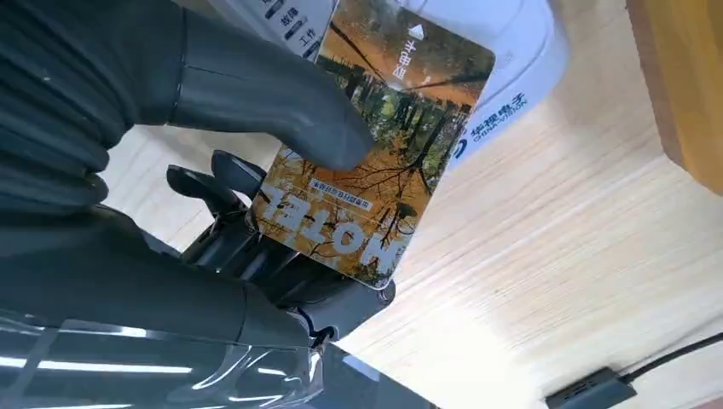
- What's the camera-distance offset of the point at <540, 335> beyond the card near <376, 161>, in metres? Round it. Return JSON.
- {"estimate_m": 0.19}
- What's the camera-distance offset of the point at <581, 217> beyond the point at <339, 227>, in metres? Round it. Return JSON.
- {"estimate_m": 0.12}
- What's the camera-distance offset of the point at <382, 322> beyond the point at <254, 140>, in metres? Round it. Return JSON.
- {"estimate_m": 0.09}
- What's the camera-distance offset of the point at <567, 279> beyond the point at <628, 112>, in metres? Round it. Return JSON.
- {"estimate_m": 0.08}
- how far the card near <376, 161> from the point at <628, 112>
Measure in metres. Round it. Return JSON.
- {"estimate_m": 0.16}
